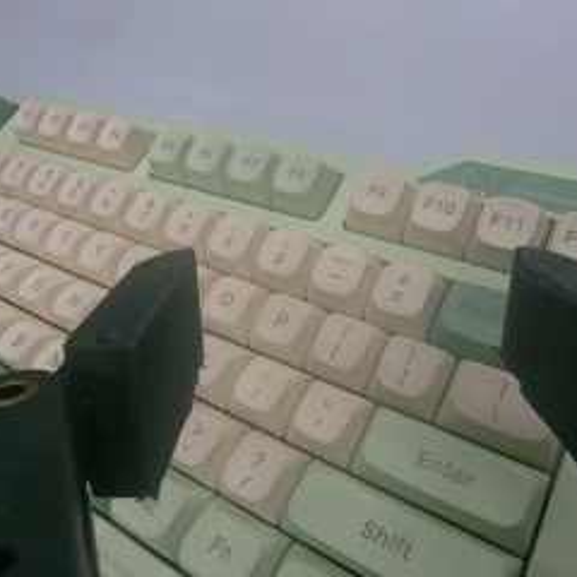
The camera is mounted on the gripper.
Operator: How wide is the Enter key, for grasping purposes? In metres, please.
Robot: 0.017 metres wide.
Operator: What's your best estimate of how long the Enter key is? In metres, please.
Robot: About 0.039 metres, I think.
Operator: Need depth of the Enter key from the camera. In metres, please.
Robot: Estimated at 0.115 metres.
